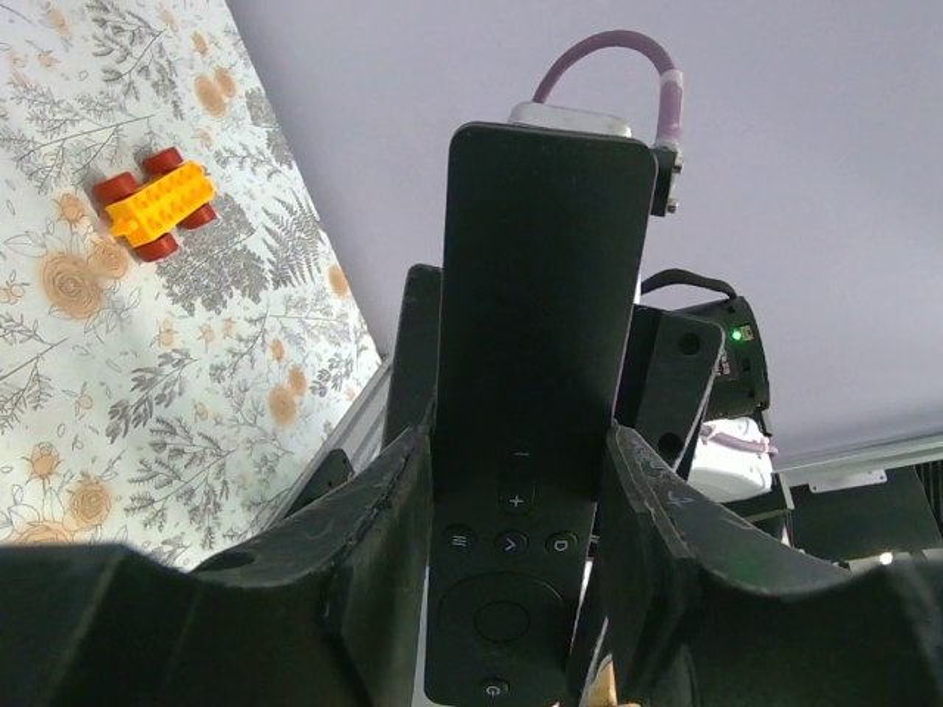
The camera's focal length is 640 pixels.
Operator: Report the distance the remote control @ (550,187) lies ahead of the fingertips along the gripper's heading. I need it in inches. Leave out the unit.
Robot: 0.6
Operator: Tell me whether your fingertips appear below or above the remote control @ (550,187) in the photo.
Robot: below
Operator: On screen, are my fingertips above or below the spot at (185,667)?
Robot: above
